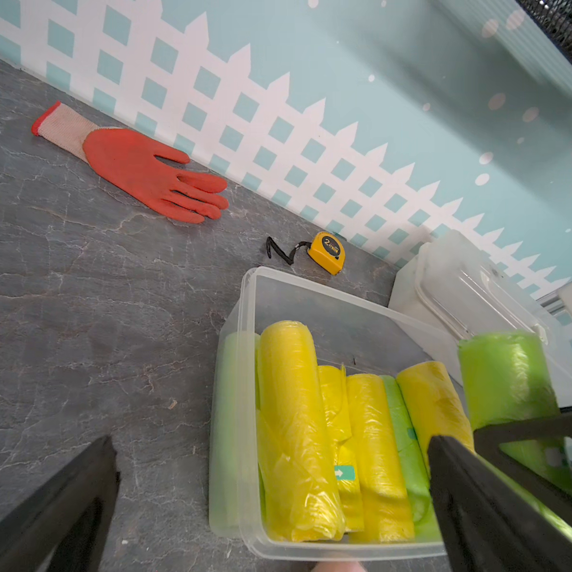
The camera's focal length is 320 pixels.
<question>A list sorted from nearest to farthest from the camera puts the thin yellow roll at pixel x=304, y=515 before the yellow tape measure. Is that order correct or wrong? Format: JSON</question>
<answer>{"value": "correct"}</answer>
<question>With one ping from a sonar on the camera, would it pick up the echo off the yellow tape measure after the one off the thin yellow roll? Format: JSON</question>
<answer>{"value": "yes"}</answer>
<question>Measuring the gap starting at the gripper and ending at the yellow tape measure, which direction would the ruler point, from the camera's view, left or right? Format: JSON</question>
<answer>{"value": "right"}</answer>
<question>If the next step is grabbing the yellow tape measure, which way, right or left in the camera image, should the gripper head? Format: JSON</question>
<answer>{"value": "right"}</answer>
